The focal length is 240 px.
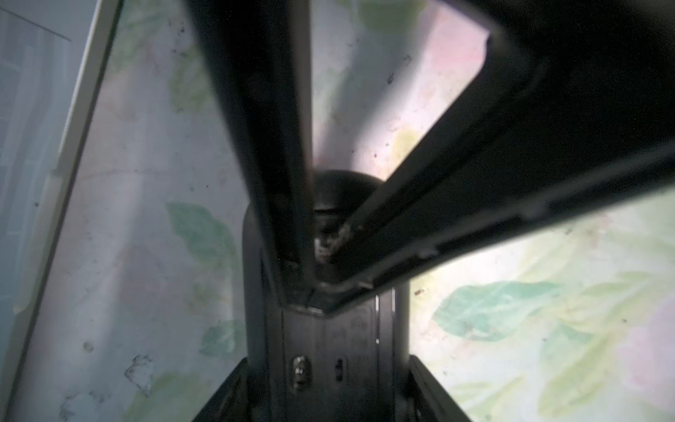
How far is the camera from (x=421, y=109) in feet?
0.290

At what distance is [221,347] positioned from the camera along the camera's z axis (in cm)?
9.8

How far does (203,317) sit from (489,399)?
123mm

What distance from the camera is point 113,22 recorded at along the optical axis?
0.282 feet

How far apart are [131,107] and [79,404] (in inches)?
4.76

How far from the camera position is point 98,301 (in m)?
0.098

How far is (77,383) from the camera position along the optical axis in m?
0.102

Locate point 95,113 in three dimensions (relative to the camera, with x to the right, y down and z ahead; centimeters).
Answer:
(-8.9, -4.0, 8.9)

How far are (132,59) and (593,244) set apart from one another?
0.613 feet

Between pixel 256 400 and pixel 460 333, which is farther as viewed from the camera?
pixel 460 333

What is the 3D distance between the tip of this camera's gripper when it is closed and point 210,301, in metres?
0.054

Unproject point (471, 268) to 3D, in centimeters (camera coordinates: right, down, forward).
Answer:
(5.6, 1.6, 9.3)

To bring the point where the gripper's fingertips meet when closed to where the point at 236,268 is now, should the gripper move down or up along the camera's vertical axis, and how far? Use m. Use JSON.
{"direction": "up", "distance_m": 0.035}

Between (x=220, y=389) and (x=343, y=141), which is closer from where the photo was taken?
(x=220, y=389)

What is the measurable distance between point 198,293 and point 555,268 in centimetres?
14.3

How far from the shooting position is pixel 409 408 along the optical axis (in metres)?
0.072

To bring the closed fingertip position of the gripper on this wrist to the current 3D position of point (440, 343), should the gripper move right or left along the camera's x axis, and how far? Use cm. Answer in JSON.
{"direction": "right", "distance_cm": 4.5}

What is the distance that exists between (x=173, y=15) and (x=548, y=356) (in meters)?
0.191

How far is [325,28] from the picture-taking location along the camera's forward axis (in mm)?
87

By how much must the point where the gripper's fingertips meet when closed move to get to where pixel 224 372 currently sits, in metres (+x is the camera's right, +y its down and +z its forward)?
(-0.044, 0.007, 0.004)

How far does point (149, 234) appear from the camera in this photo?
9.5 centimetres

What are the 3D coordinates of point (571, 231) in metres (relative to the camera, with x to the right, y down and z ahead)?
(0.093, 0.002, 0.091)

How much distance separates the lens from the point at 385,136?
9.0 centimetres

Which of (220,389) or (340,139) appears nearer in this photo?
(220,389)

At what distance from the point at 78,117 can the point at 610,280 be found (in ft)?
0.684
